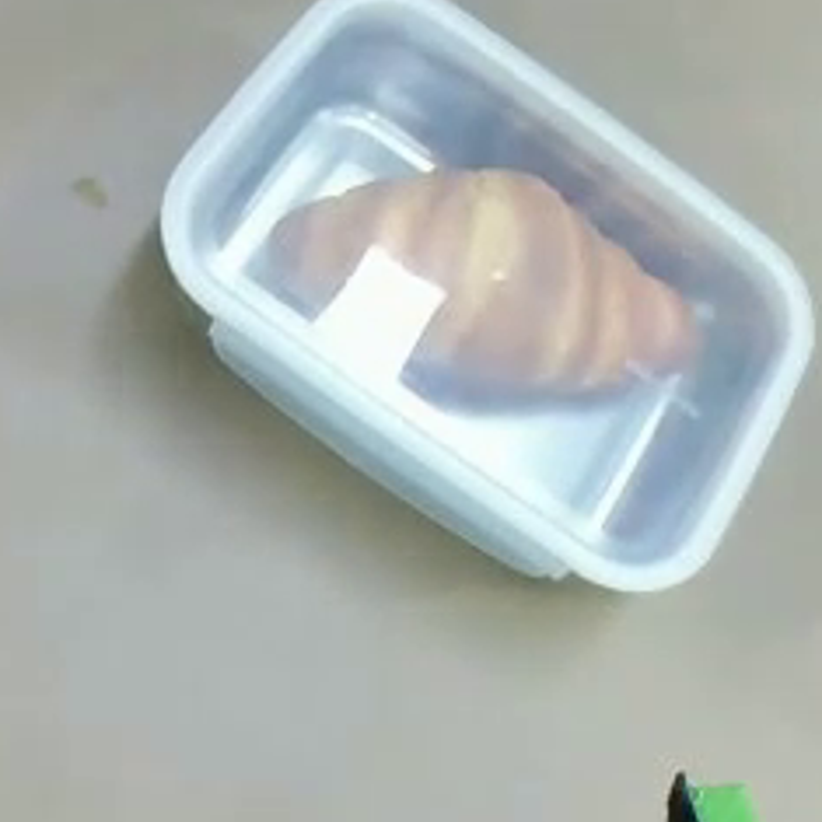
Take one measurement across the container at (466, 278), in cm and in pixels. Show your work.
Real size ≈ 19.3 cm
Opposite edges: (229, 107), (748, 482)
Size in pixels = √((748 - 229)² + (482 - 107)²) = 640 px
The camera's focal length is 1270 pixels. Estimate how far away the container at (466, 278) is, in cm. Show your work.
Depth = focal length × real size / size in pixels = 1270 × 19.3 / 640 = 38.3 cm
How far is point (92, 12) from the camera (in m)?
0.425
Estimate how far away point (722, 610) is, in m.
0.422
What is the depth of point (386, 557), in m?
0.401
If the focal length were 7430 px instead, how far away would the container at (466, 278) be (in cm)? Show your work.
Depth = focal length × real size / size in pixels = 7430 × 19.3 / 640 = 224.1 cm
